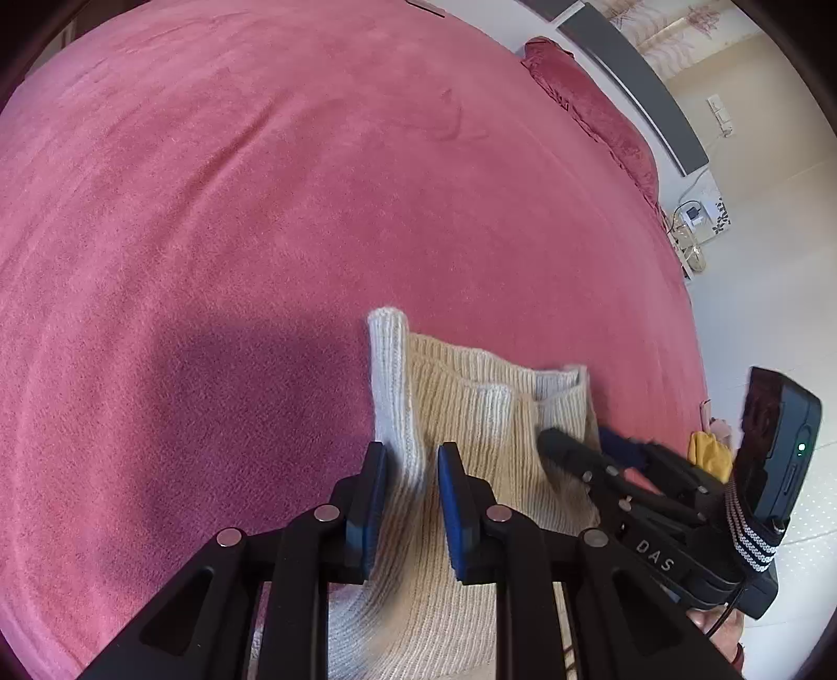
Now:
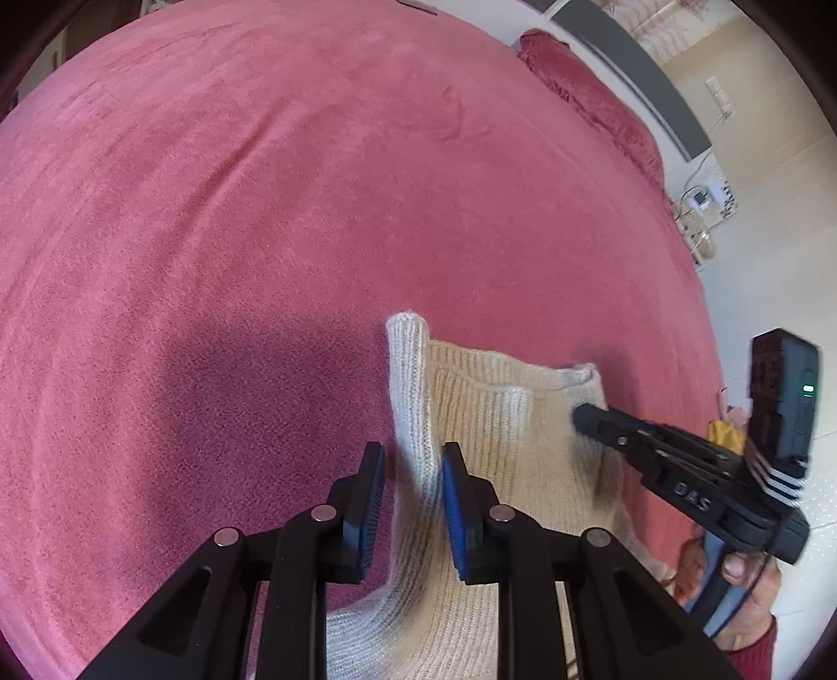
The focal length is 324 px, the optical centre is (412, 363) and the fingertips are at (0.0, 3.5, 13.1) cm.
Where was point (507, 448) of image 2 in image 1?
[489, 445]
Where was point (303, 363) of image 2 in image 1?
[290, 350]
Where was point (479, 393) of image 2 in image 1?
[463, 389]
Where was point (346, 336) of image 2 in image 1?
[333, 326]
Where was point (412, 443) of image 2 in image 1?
[395, 436]
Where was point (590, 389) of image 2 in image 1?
[576, 394]
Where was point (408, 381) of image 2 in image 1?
[389, 375]
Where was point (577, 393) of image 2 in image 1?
[563, 396]
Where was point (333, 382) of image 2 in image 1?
[319, 371]
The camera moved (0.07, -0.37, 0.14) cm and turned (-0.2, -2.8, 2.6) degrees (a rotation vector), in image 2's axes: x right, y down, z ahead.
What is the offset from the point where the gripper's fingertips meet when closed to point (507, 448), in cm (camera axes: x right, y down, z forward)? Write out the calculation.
In image 1: (489, 445)
Lens distortion: small
Corrected for the turn = (489, 445) rotated by (0.2, 2.8, -2.6) degrees = (510, 441)
Parallax in y = 441 - 448 = -7 px, too small to triangulate
Estimated depth ≈ 15.5 cm
Right of the camera ≈ 4.8 cm
Down from the camera ≈ 4.3 cm
Offset = (right, down, depth) - fingertips = (4.8, 4.3, 15.5) - (0.0, 3.5, 13.1) = (4.8, 0.8, 2.4) cm
Is that point where the fingertips would close? no
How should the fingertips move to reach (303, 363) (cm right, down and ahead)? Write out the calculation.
In image 1: (290, 350)
Lens distortion: small
Corrected for the turn = (290, 350) rotated by (0.2, 2.8, -2.6) degrees = (307, 354)
Parallax in y = 354 - 363 = -9 px, too small to triangulate
Estimated depth ≈ 13.5 cm
Right of the camera ≈ -4.7 cm
Down from the camera ≈ 0.0 cm
Offset = (right, down, depth) - fingertips = (-4.7, 0.0, 13.5) - (0.0, 3.5, 13.1) = (-4.7, -3.5, 0.4) cm
Is that point where the fingertips would close? no
